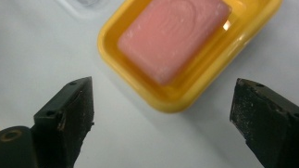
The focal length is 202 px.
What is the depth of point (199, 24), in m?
0.14
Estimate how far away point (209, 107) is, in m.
0.17
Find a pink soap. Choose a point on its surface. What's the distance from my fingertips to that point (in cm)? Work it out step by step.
Where the fingertips would meet: at (158, 93), depth ≈ 11.2 cm
Pink soap: at (173, 27), depth ≈ 14.6 cm
Ahead = object depth - fingertip depth = 14.6 - 11.2 = 3.4 cm
Right of the fingertips ≈ 1.4 cm
Down from the fingertips ≈ -4.6 cm
Straight-line distance = √(ahead² + right² + down²) = √(3.4² + 1.4² + (-4.6)²) = 5.9 cm
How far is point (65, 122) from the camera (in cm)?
6.9
